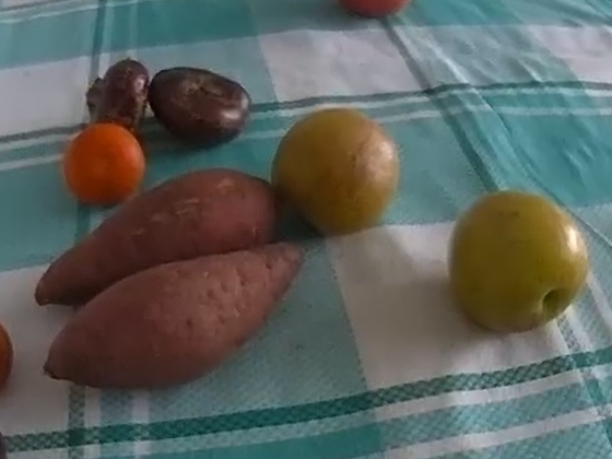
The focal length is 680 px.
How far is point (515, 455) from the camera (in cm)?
20.5
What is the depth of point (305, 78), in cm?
35.1
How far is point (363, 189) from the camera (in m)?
0.24
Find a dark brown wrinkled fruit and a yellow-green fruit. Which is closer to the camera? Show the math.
Dark brown wrinkled fruit: pixel (201, 107), depth ≈ 29.5 cm
Yellow-green fruit: pixel (517, 255), depth ≈ 21.4 cm
Comparison: 21.4 < 29.5
Closer to the camera: yellow-green fruit
